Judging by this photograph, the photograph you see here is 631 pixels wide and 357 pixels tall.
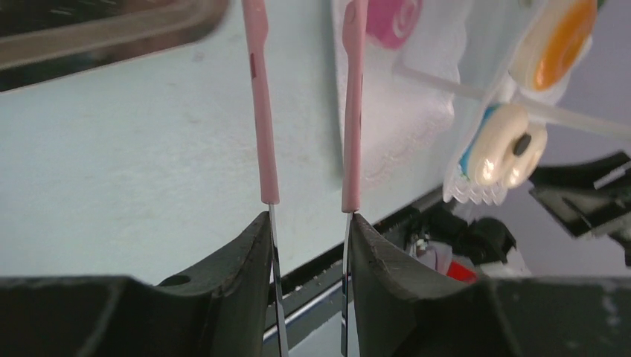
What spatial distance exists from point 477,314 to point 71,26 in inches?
8.11

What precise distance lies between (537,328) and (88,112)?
8.53 inches

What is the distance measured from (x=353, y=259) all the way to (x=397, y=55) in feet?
1.00

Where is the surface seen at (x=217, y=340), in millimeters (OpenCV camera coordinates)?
(-19, 31, 60)

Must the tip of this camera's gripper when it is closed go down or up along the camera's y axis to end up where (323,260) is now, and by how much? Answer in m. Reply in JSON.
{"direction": "down", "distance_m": 0.094}

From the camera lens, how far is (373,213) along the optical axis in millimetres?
486

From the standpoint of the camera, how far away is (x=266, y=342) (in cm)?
40.6

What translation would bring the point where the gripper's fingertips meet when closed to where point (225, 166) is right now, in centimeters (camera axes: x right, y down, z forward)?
(-7.3, -2.8, 10.9)

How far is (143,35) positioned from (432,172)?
0.52 m

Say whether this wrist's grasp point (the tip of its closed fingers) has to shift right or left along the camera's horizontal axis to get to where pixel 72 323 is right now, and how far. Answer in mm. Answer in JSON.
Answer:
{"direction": "left", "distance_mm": 22}

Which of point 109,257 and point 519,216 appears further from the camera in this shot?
point 519,216

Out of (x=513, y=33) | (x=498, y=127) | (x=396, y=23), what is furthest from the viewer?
(x=513, y=33)

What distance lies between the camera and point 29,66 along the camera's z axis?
151 millimetres

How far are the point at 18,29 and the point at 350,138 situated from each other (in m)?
0.16

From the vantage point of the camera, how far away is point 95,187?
0.644 feet

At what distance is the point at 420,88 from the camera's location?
16.74 inches

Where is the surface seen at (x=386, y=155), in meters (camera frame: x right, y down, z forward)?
(0.089, -0.032, 0.418)

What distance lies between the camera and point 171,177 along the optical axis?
0.23 m

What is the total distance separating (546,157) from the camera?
769mm

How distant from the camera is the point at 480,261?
1.922 feet

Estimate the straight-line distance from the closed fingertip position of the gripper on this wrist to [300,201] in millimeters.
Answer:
200

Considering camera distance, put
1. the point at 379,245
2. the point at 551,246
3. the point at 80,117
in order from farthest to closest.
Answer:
the point at 551,246 → the point at 80,117 → the point at 379,245

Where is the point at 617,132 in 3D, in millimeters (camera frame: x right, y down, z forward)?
(233, -37, 246)

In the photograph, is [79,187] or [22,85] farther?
[79,187]

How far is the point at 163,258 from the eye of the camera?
252 mm

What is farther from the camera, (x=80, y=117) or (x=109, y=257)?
(x=109, y=257)

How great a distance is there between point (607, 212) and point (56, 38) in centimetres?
53.0
